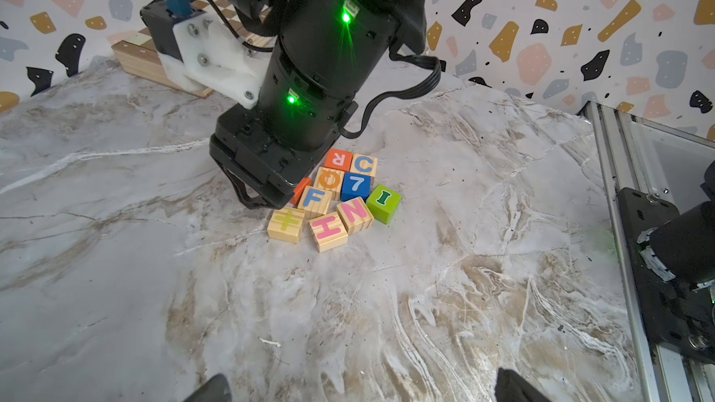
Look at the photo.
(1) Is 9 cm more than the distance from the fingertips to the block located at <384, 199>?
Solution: no
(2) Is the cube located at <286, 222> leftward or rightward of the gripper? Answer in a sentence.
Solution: Pretty sure it's left.
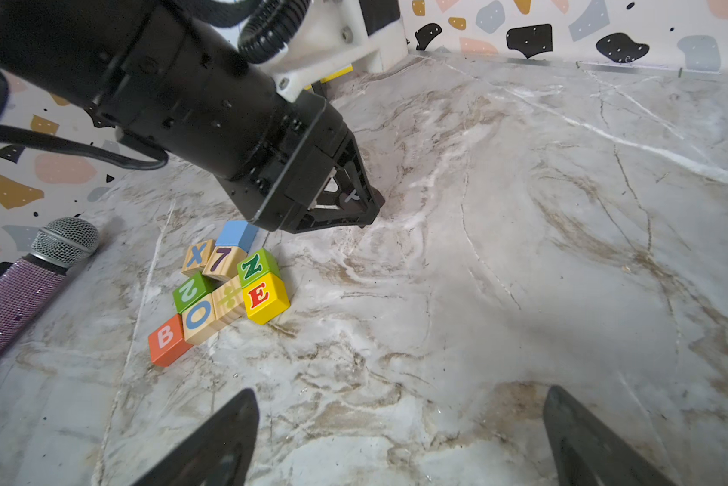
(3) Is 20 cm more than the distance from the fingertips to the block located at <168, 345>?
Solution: no
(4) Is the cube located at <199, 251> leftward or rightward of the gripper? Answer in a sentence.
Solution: Pretty sure it's left.
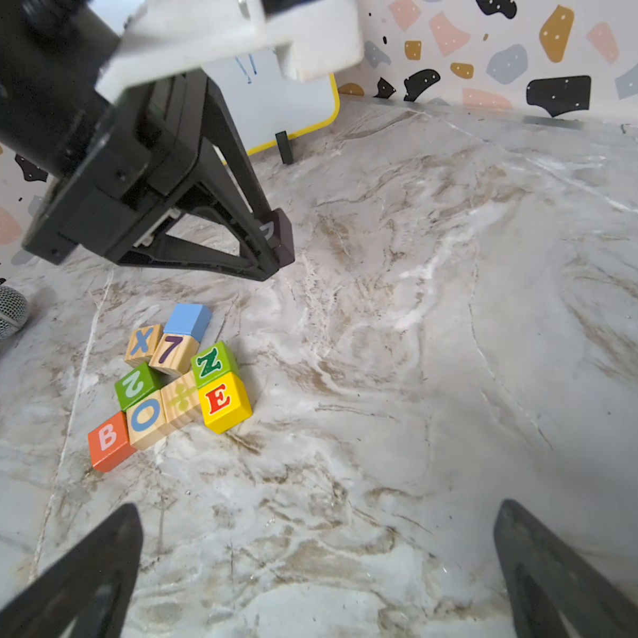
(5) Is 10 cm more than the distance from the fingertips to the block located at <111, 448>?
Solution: no
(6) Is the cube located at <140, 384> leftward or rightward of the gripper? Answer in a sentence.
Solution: Pretty sure it's left.
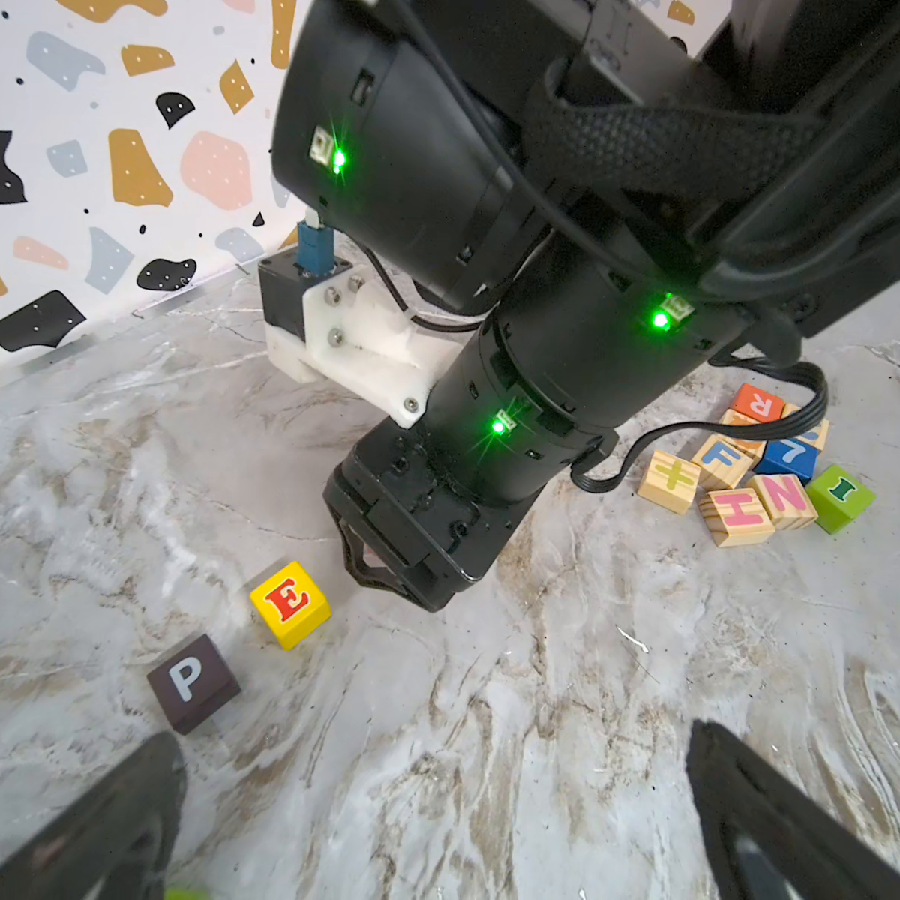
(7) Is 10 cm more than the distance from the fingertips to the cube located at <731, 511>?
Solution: no
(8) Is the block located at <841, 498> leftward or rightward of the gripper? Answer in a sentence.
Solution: Pretty sure it's right.
